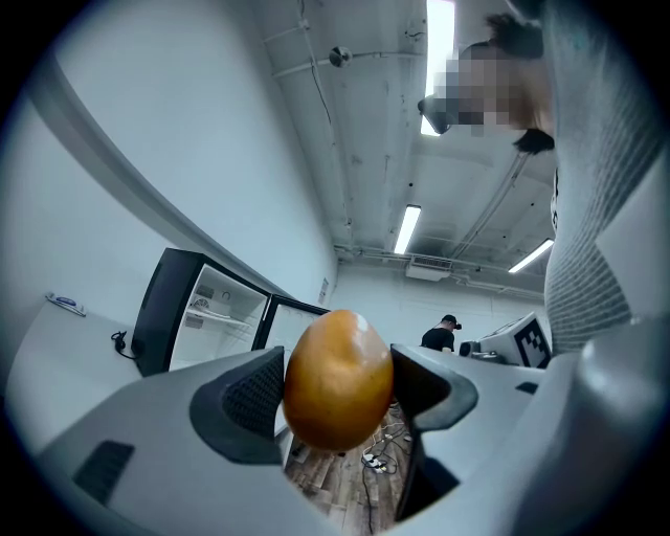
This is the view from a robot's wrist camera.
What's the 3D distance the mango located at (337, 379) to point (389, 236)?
About 11.0 ft.
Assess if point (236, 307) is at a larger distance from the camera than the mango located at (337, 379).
Yes.
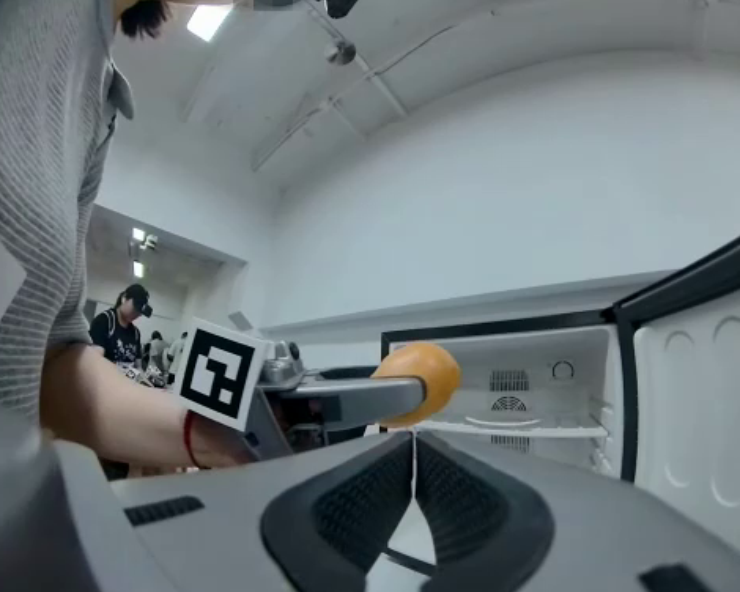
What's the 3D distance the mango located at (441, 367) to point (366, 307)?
About 4.0 ft.
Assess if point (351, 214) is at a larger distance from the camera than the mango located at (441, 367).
Yes.
